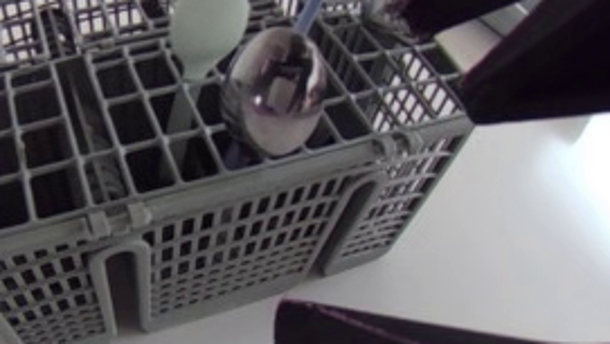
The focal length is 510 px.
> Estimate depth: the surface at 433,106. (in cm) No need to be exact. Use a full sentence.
The surface at 433,106 appears at a camera distance of 20 cm.
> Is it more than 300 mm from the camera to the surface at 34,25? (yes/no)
no
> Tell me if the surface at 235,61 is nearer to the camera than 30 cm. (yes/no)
yes
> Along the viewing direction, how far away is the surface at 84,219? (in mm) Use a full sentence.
Along the camera's viewing axis, the surface at 84,219 is 134 mm out.
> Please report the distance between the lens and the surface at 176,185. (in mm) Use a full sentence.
Along the camera's viewing axis, the surface at 176,185 is 147 mm out.
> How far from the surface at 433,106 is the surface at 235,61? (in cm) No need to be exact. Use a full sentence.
A string stretched from the surface at 235,61 to the surface at 433,106 would measure 9 cm.
